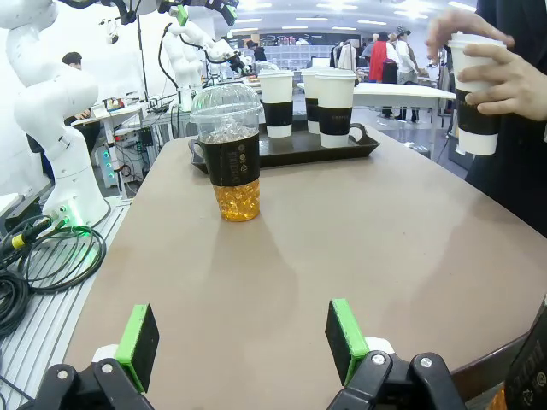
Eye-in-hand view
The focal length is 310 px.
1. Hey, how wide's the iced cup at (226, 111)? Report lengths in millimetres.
~70 millimetres
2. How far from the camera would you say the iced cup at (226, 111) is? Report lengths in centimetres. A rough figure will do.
~35 centimetres
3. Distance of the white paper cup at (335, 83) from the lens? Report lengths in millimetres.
~577 millimetres
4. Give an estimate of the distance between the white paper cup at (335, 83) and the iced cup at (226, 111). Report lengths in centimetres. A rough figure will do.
~32 centimetres
